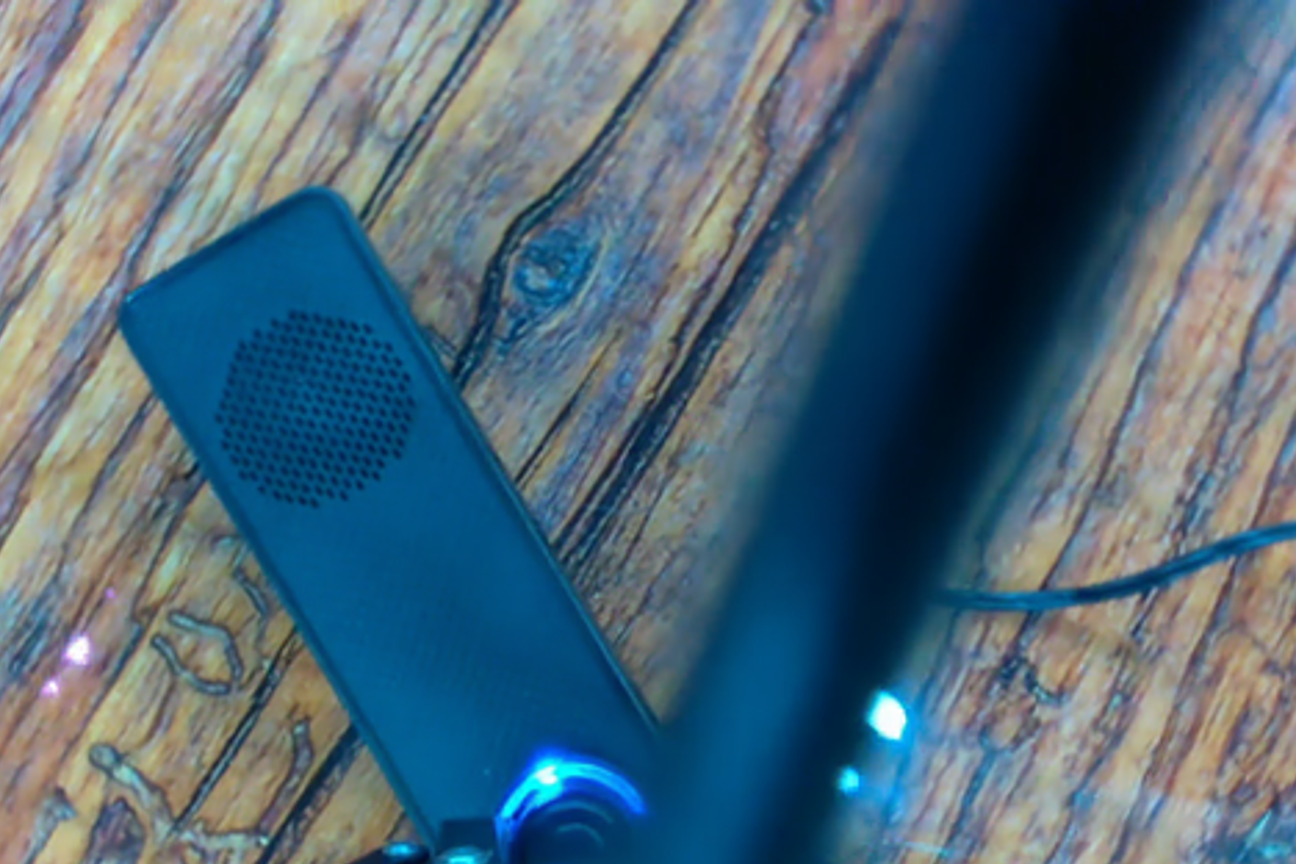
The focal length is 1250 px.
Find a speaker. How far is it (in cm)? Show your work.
Pixel: (278, 344)
Opposite edges: (218, 242), (530, 769)
Size in pixels = sqrt((530 - 218)^2 + (769 - 242)^2) = 612 px
Real size ≈ 13.8 cm
Depth = focal length * real size / size in pixels = 1250 * 13.8 / 612 = 28.2 cm
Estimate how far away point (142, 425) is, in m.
0.337
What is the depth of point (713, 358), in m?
0.340
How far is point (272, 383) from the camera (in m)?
0.282
